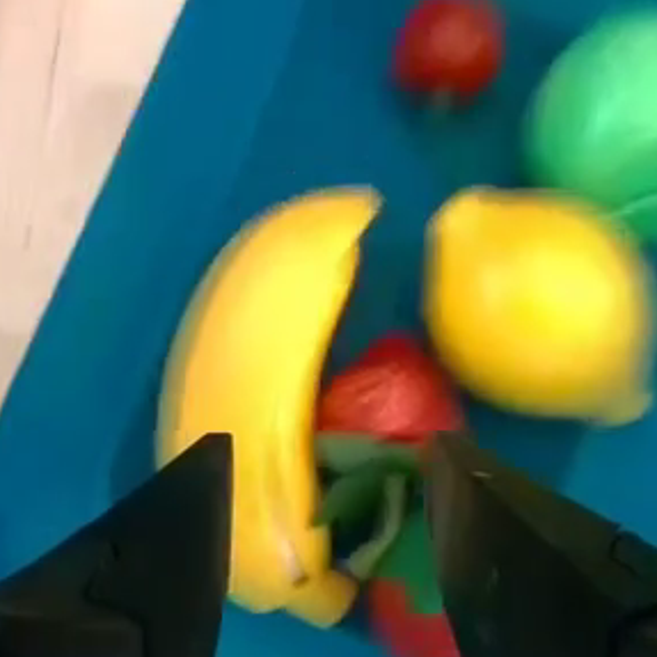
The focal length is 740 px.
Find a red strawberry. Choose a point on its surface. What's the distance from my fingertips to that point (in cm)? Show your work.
Where the fingertips would meet: at (334, 467), depth ≈ 11.0 cm
Red strawberry: at (388, 399), depth ≈ 15.1 cm
Forward = object depth - fingertip depth = 15.1 - 11.0 = 4.1 cm
Right of the fingertips ≈ 1.5 cm
Down from the fingertips ≈ -0.6 cm
Straight-line distance = sqrt(forward^2 + right^2 + down^2) = sqrt(4.1^2 + 1.5^2 + (-0.6)^2) = 4.4 cm
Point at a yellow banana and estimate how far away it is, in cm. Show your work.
Location: (246, 355)
Opposite edges: (251, 610), (274, 208)
Span in pixels = sqrt((274 - 251)^2 + (610 - 208)^2) = 403 px
Physical span ≈ 8.3 cm
Distance = focal length * physical span / span in pixels = 740 * 8.3 / 403 = 15.2 cm
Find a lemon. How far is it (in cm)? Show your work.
Location: (541, 285)
Opposite edges: (424, 293), (655, 316)
Span in pixels = sqrt((655 - 424)^2 + (316 - 293)^2) = 232 px
Physical span ≈ 4.7 cm
Distance = focal length * physical span / span in pixels = 740 * 4.7 / 232 = 15.0 cm
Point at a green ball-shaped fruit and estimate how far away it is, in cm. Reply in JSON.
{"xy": [653, 122], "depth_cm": 14.5}
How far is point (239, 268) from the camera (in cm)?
15.3
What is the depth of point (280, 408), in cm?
14.6
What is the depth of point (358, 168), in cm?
18.6
